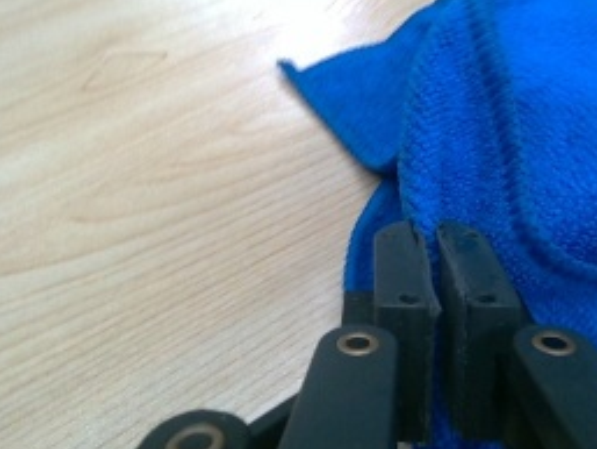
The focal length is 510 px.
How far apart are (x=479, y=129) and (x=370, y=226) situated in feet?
0.128

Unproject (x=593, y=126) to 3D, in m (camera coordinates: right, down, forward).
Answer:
(0.066, -0.022, 0.104)

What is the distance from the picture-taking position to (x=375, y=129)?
0.161m

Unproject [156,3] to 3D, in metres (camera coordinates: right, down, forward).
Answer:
(-0.056, -0.089, 0.214)

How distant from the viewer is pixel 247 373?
12.5cm

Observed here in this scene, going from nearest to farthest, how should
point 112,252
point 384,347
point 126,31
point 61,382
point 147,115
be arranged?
point 384,347 < point 61,382 < point 112,252 < point 147,115 < point 126,31

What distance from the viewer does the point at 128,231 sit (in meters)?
0.152

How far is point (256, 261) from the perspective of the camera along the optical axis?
0.142m

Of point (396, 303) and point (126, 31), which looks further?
point (126, 31)

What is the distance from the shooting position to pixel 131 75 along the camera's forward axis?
19.0cm

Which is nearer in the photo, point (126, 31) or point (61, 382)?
point (61, 382)

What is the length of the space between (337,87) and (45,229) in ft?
0.326

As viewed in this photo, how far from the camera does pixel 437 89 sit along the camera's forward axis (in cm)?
12.6

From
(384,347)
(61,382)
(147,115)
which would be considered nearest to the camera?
(384,347)

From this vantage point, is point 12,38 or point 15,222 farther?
point 12,38

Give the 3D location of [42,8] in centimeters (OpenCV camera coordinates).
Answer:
(-9.9, -8.5, 21.7)

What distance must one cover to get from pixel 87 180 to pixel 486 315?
0.432 ft

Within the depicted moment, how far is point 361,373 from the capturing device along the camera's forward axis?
64 millimetres

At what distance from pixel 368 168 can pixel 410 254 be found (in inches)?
2.65

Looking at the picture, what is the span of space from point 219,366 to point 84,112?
10.4 cm

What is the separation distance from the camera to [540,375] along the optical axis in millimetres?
60

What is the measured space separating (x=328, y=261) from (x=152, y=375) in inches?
2.06

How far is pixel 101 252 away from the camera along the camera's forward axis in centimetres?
14.9
